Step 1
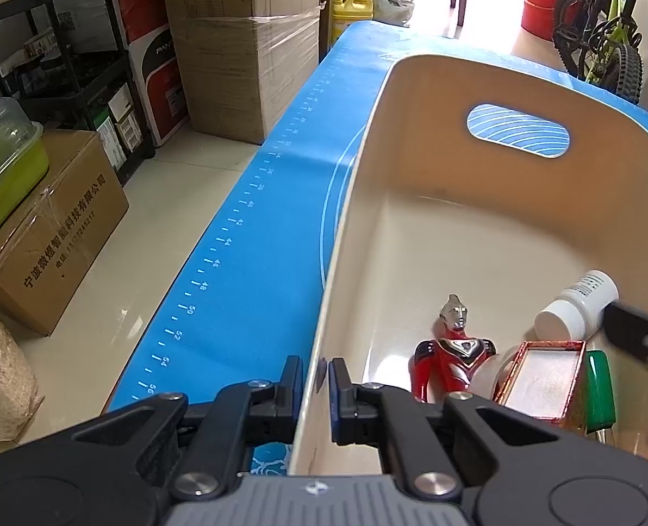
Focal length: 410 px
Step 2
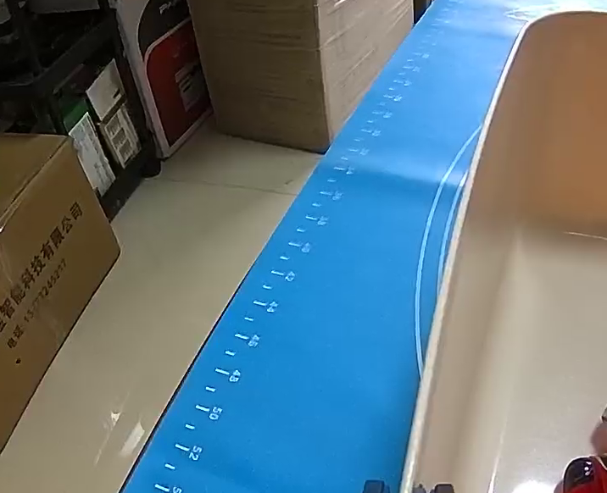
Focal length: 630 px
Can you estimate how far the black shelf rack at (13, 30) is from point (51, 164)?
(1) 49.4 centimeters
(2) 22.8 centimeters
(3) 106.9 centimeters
2
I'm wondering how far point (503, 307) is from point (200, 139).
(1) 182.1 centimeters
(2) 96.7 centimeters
2
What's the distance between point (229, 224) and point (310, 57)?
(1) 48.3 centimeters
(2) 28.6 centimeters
2
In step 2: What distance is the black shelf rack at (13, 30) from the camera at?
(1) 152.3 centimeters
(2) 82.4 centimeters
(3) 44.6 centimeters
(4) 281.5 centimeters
2
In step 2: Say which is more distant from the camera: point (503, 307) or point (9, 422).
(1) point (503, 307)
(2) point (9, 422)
2
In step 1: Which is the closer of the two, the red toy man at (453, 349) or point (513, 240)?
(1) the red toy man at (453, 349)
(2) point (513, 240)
1
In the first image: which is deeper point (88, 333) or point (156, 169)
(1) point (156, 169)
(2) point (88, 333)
1
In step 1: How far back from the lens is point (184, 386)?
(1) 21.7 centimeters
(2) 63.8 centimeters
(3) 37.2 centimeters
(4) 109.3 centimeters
1
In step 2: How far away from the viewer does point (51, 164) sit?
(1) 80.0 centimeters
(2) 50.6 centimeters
1
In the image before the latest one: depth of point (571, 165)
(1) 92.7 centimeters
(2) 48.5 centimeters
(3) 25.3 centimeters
3
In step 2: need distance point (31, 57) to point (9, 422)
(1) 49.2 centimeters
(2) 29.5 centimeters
1
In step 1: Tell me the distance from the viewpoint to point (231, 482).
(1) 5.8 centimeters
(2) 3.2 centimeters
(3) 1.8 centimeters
1
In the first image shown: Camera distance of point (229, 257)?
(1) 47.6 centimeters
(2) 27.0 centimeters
2
